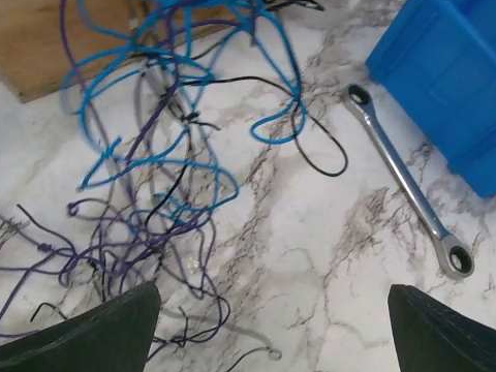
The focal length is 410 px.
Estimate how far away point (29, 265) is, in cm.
25.5
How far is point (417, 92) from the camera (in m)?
0.441
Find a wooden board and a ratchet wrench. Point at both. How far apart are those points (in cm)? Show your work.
Wooden board: at (11, 28), depth ~ 29.6 cm
Ratchet wrench: at (454, 258), depth ~ 40.6 cm
Gap across the image ~ 40.9 cm
Depth gap = 40.6 - 29.6 = 11.0 cm
Straight-line distance = sqrt(gap across the image**2 + depth gap**2) = sqrt(40.9**2 + 11.0**2) = 42.4 cm
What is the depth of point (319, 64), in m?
0.437
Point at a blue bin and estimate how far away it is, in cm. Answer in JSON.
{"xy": [474, 64], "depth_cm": 38.3}
